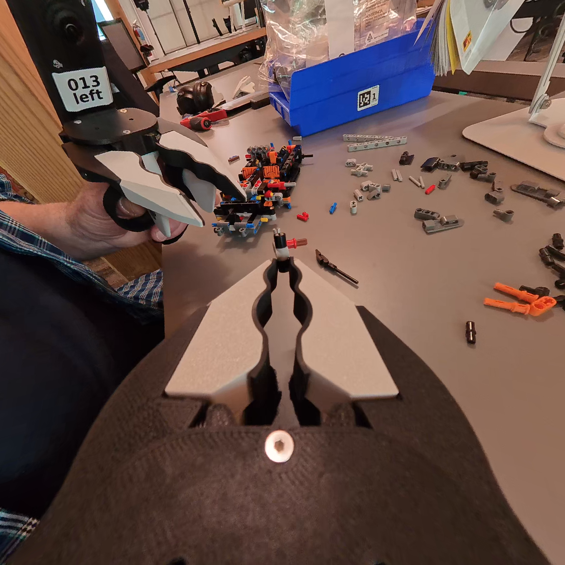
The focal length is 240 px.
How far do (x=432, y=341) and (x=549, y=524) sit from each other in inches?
3.68

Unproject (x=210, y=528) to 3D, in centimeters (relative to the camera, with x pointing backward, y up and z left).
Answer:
(-3.9, -4.1, 1.2)

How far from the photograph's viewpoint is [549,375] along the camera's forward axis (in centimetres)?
14.4

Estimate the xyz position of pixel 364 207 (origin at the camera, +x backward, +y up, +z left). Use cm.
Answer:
(-28.7, 9.2, -9.9)

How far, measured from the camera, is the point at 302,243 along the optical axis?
166mm

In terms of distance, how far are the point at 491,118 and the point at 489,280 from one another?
331 mm

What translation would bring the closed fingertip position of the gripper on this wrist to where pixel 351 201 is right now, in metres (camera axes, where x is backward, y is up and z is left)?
(-0.148, 0.088, -0.087)

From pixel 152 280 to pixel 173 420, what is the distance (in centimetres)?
31.0

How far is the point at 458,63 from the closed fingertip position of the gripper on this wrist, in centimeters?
46.7

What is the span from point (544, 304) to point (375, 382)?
0.596 ft

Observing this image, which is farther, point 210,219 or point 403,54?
point 403,54

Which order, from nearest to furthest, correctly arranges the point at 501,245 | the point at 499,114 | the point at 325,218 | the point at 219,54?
the point at 501,245 < the point at 325,218 < the point at 499,114 < the point at 219,54

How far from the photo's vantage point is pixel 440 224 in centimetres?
23.9

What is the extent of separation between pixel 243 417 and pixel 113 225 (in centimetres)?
23.5

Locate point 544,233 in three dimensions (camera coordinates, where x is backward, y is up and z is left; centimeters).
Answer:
(-20.8, 4.3, -23.0)

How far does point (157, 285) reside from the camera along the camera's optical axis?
12.23 inches

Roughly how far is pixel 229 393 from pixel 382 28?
55.3 cm

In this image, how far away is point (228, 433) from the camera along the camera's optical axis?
0.051 metres

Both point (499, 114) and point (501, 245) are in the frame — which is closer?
point (501, 245)

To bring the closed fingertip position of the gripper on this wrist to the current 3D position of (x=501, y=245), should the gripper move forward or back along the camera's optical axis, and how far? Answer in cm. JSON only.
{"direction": "forward", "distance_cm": 5.7}

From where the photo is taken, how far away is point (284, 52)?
434mm

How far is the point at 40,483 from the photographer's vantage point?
0.462ft

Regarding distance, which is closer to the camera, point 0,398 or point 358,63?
point 0,398

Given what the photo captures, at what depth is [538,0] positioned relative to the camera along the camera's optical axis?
1.204 metres

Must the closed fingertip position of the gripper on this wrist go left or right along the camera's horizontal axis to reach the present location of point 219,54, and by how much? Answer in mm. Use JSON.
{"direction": "left", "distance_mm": 396}

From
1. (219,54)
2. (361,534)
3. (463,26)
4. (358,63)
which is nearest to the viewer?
(361,534)

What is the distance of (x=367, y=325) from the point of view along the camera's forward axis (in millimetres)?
85
